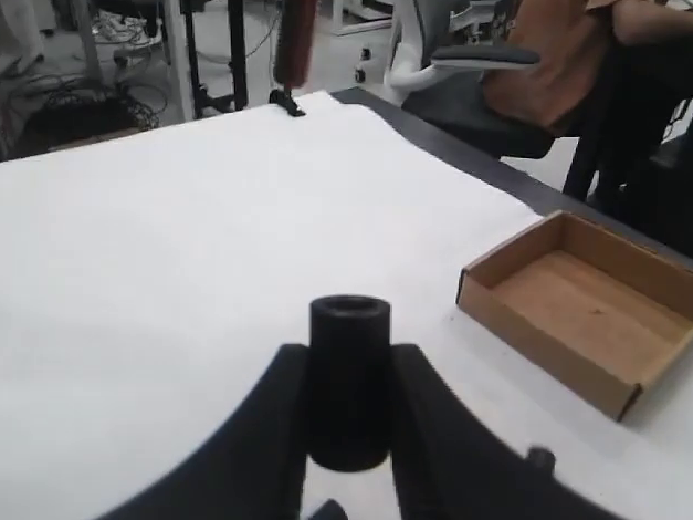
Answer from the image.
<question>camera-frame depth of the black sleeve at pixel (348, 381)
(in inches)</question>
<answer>Approx. 4.3 inches</answer>
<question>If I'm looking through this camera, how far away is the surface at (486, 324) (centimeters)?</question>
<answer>Approx. 45.4 centimeters</answer>
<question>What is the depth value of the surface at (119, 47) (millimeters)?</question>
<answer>Approx. 3083 millimeters</answer>
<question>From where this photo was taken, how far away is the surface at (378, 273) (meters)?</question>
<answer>Approx. 0.505 meters</answer>
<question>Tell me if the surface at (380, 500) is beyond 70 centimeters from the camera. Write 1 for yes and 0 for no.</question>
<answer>0</answer>
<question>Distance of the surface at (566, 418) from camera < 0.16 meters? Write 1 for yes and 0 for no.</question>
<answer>0</answer>
